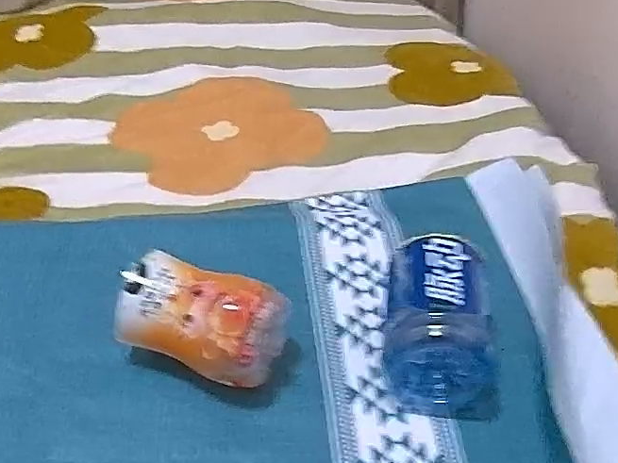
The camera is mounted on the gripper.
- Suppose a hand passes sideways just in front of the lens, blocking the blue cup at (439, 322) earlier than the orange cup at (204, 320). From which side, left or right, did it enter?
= right
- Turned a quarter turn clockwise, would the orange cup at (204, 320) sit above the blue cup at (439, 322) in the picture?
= yes
